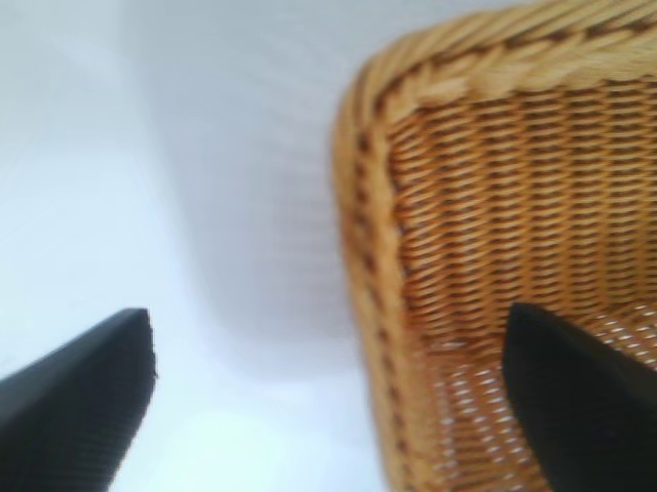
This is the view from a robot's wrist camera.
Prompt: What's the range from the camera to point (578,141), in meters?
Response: 0.242 m.

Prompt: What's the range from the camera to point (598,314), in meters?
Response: 0.274 m.

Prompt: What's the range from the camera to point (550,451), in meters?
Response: 0.105 m.

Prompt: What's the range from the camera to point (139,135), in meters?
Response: 0.213 m.

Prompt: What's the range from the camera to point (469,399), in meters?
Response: 0.261 m.

